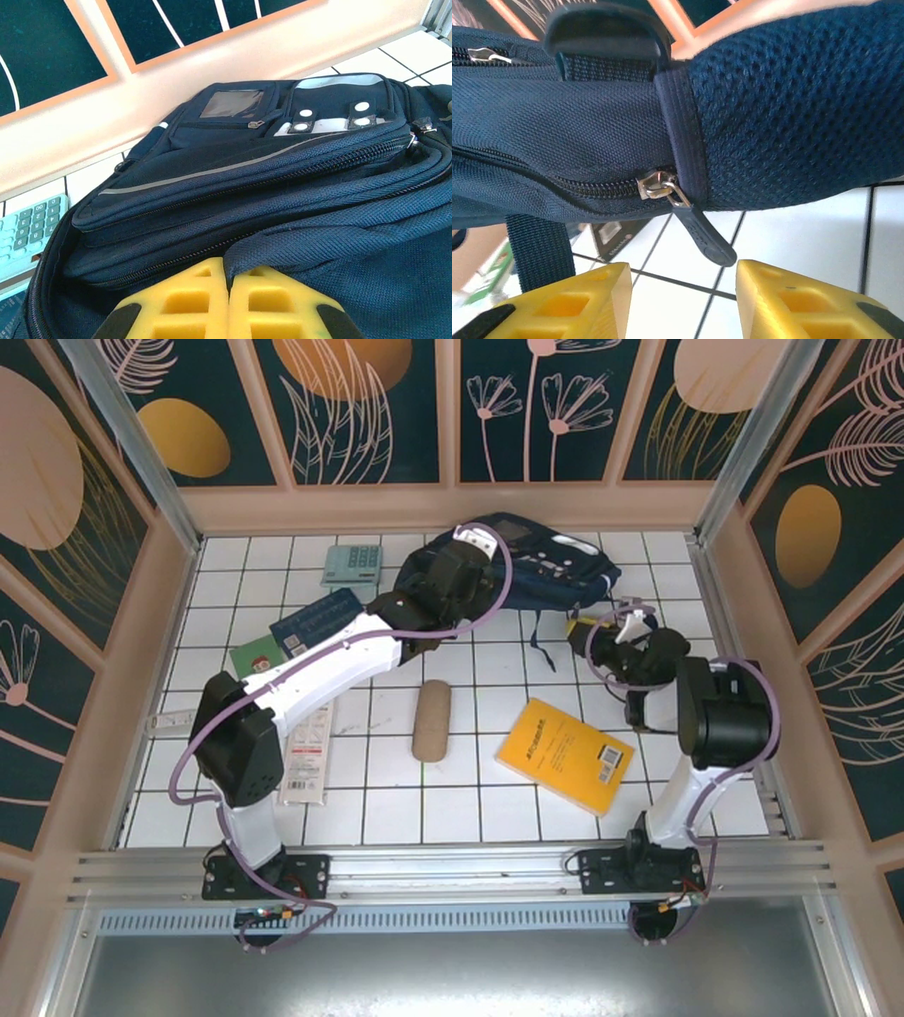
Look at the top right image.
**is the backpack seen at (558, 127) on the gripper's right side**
Nope

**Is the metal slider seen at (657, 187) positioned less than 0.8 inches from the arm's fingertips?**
Nope

